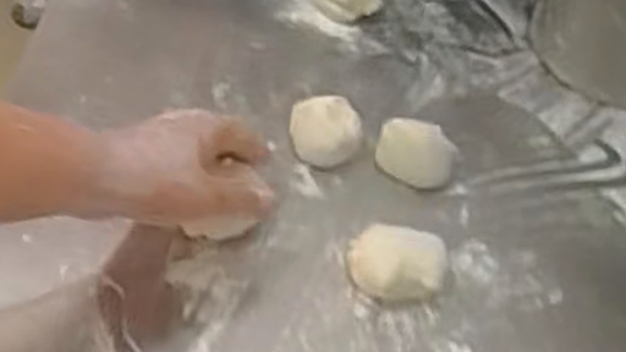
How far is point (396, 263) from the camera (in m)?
0.557
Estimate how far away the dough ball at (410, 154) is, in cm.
65.2
